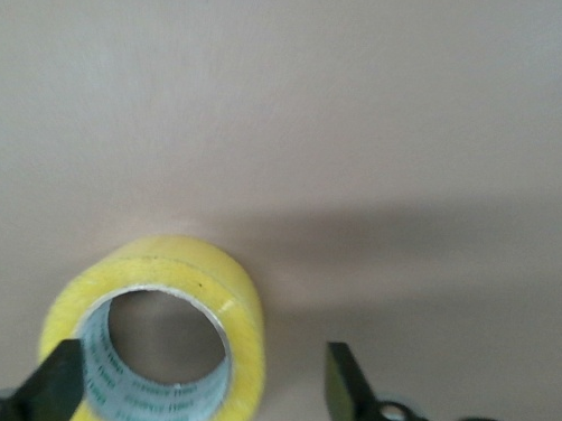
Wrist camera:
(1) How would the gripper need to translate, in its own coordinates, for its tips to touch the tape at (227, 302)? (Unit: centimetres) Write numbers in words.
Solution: right by one centimetre, up by one centimetre, forward by three centimetres
